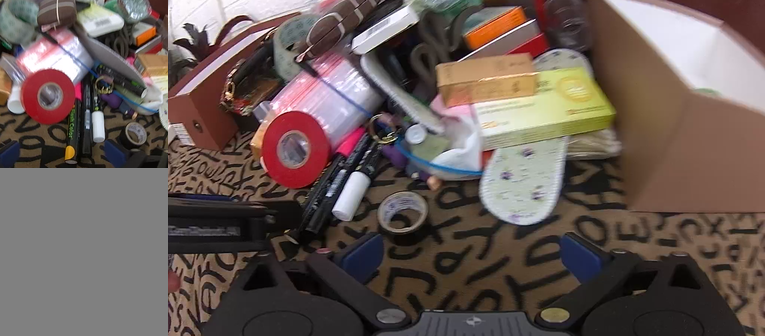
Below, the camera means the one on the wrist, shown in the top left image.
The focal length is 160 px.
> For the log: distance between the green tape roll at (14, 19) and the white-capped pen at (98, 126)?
It comes to 20.9 cm.
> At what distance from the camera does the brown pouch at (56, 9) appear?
Looks like 21.3 cm.
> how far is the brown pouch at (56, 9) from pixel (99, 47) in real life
roughly 8.6 cm
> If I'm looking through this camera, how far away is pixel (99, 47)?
23.7 cm or so.
